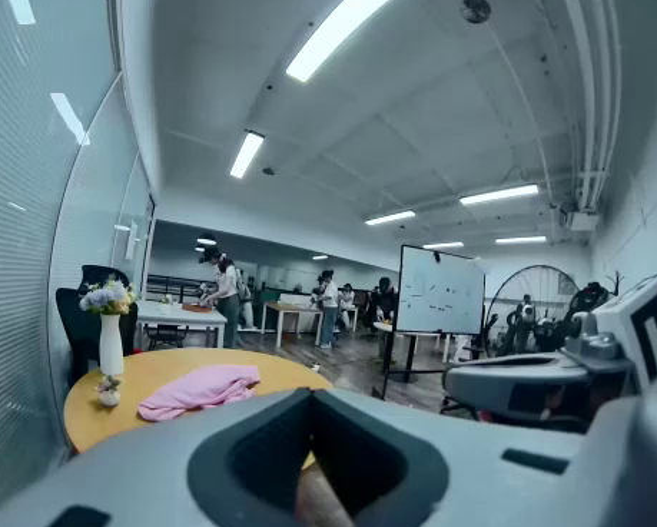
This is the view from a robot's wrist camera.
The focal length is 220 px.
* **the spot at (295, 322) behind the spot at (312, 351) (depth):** 0.9 meters
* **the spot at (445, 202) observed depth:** 4.6 meters
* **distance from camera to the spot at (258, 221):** 4.4 meters
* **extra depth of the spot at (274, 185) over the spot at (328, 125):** 1.4 meters
